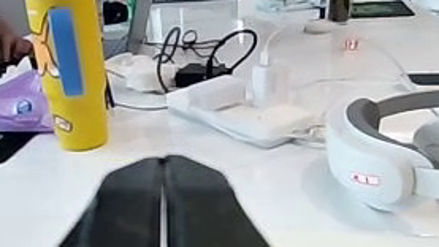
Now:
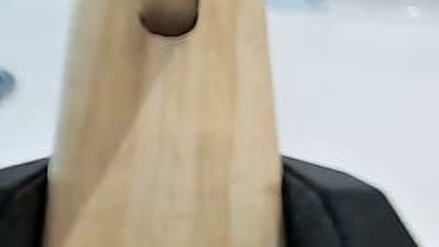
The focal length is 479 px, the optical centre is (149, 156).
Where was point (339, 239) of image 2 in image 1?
on the gripper
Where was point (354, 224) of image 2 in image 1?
on the gripper
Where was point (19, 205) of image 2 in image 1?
on the gripper
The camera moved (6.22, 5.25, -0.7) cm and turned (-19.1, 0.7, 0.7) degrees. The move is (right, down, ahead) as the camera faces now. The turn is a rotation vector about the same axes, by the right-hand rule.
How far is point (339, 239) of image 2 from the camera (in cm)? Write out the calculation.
Same point in image 1: it moves with the camera, so can't triangulate
Depth ≈ 6.2 cm
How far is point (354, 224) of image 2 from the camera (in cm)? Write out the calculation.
Same point in image 1: it moves with the camera, so can't triangulate
Depth ≈ 6.4 cm
